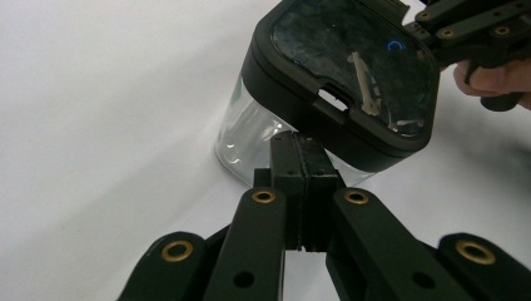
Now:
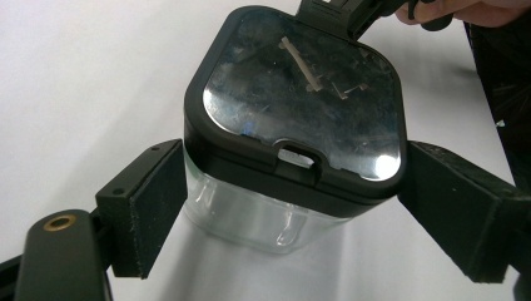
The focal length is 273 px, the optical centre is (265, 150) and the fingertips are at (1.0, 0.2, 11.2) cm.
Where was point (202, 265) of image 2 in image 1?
[209, 194]
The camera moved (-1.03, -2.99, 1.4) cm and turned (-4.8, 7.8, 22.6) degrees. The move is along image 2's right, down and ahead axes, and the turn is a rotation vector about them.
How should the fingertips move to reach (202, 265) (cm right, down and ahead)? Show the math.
In image 1: (209, 194)
Lens distortion: small
Corrected for the turn = (209, 194) rotated by (4.8, -7.8, -22.6) degrees = (188, 198)
Parallax in y = 198 − 265 = -67 px
Pixels from centre = 198 − 150 = 48 px
Depth = (focal length × move down − pixels from centre × move ahead) ÷ parallax = (273 × (-2.99) − 48 × 1.4) ÷ (-67) = (-816.27 − 67.2) ÷ (-67) = -883.47 ÷ (-67) = 13.2 cm
Right of the camera = (x − centre x) × depth ÷ focal length = (202 − 265) × 13.2 ÷ 273 = -3.0 cm
Down from the camera = (y − centre y) × depth ÷ focal length = (265 − 150) × 13.2 ÷ 273 = 5.6 cm
From the fingertips = (right, down, depth) − fingertips = (-3.0, 5.6, 13.2) − (1.0, 0.2, 11.2) = (-4.0, 5.4, 2.0) cm
Is that point where the fingertips would close? no
